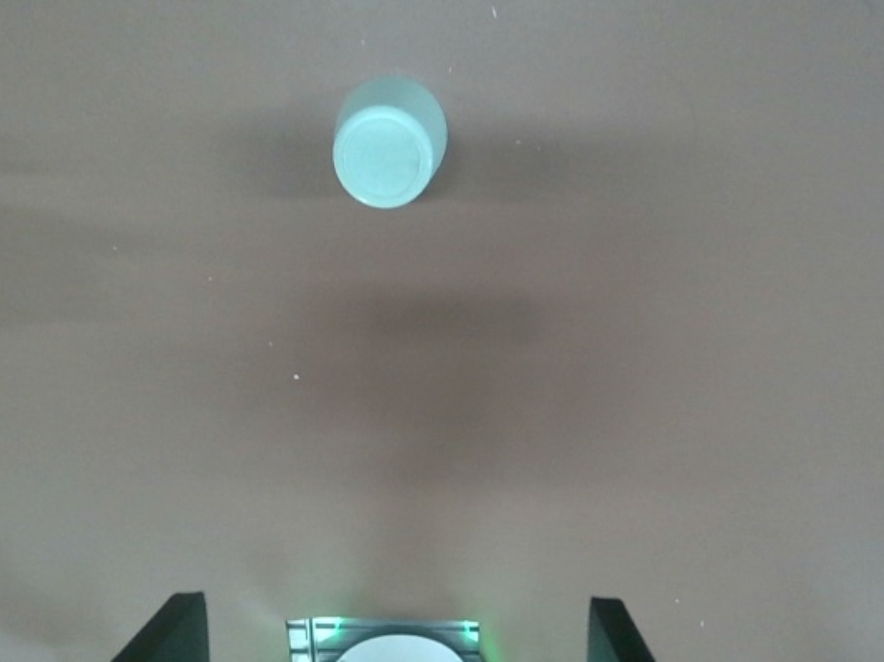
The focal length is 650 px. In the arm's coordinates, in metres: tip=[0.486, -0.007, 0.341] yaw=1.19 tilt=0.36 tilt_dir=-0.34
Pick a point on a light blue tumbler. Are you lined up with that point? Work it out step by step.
Light blue tumbler: at (388, 149)
Going straight down, the gripper lands at: (417, 242)
Offset right in the image ≈ -0.013 m
Offset up in the image ≈ 0.076 m
Image right, in the arm's axes = (cos(yaw), sin(yaw)) = (cos(1.19), sin(1.19)) = (0.372, 0.928)
Image up, in the arm's axes = (-sin(yaw), cos(yaw)) = (-0.928, 0.372)
Move = offset right × image right + offset up × image up = -0.013 × (0.372, 0.928) + 0.076 × (-0.928, 0.372) = (-0.075, 0.016) m
Target = tip + move = (0.486, -0.007) + (-0.075, 0.016) = (0.411, 0.009) m
Length of the move = √((-0.075)² + 0.016²) = 0.077 m
Lined up (within 0.02 m)? 0.077 ≥ 0.02, so no
